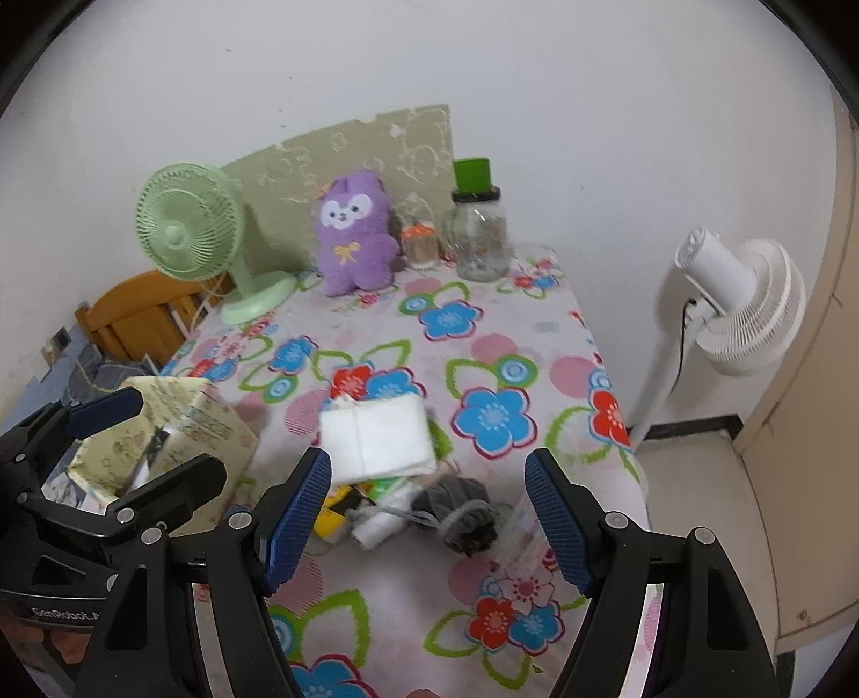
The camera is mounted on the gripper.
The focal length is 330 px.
1. If a report wrongly lists one of the white cloth @ <371, 440> or the purple plush toy as the smaller, which one does it list?
the purple plush toy
2. If a scanner swept across the photo starting from its left edge, which would it reach first, the green fan or the purple plush toy?
the green fan
3. Which way should the wrist shift in the image, right or left, to go from hovering above the purple plush toy to hovering above the green fan?
left
4. From one position equally far from both, which of the white cloth @ <371, 440> or the purple plush toy would still fit entirely in the frame at a tighter zoom?
the white cloth
